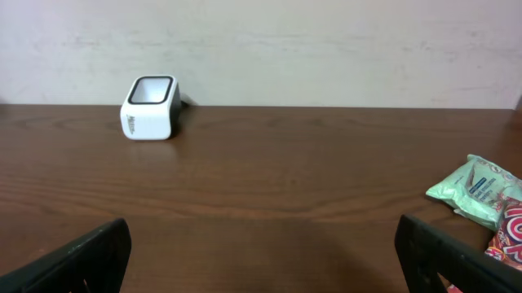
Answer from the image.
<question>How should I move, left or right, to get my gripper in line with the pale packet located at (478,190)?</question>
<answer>Right.</answer>
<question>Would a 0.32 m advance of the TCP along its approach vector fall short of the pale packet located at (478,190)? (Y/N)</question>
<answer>N</answer>
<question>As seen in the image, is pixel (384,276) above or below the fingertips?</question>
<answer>In the image, pixel (384,276) is below the fingertips.</answer>
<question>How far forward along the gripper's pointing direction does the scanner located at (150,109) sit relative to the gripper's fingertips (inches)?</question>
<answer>Approx. 14 in.</answer>
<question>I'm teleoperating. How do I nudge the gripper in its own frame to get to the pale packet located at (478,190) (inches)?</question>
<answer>Shift 11 in right, 5 in down and 8 in forward.</answer>
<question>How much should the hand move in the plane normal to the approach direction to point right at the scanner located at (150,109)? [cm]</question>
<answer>The sideways and vertical offset from the gripper's axis to the scanner located at (150,109) is 19 cm left and 6 cm down.</answer>
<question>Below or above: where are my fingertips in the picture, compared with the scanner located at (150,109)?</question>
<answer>The fingertips appear below the scanner located at (150,109) in the picture.</answer>
